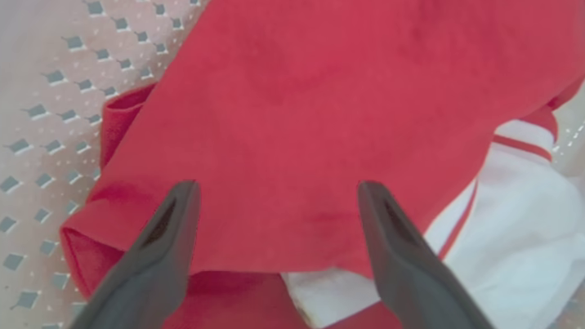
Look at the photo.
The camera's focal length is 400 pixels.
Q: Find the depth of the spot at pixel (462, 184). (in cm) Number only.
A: 13.4
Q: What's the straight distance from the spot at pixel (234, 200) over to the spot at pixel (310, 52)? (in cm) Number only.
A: 5.9
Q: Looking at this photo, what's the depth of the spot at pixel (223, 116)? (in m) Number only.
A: 0.146
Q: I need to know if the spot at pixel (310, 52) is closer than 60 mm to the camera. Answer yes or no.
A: no
